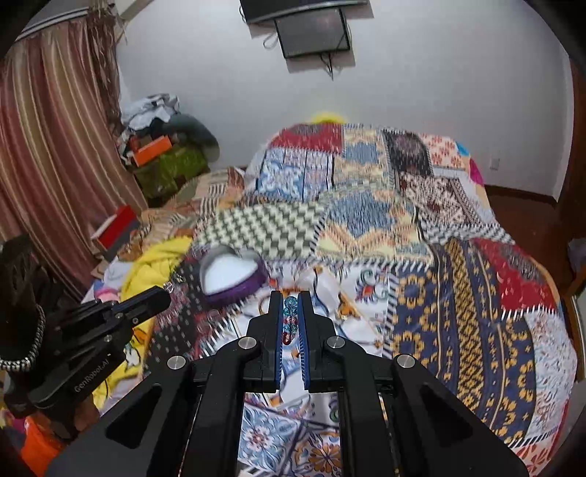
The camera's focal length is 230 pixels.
[INFO] camera depth of the heart-shaped tin at (230, 274): 323 millimeters
[INFO] point (212, 337) camera distance: 257 millimeters
[INFO] camera-to-point (263, 405) distance: 189 millimeters
[INFO] point-to-point distance the heart-shaped tin at (230, 274)–point (367, 56): 1388 millimeters
[INFO] point (367, 56) depth value: 918 millimeters
[INFO] farther one between point (213, 184) and point (130, 194): point (130, 194)
